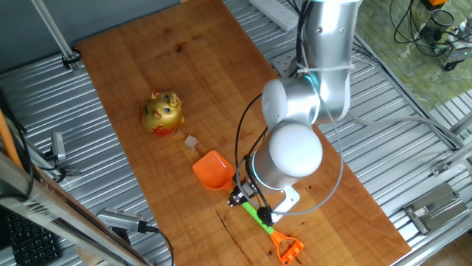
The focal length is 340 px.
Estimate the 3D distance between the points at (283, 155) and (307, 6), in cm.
27.3
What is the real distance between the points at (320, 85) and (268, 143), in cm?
16.3
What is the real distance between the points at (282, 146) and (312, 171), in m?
0.067
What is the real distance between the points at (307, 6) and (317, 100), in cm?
16.9
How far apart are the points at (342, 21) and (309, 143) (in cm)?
22.5
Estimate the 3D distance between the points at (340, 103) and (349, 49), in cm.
10.3
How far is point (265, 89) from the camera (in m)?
0.647
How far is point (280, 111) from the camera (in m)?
0.605
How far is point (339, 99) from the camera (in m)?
0.654
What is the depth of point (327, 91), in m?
0.643
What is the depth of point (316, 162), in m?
0.535
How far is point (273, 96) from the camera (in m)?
0.626
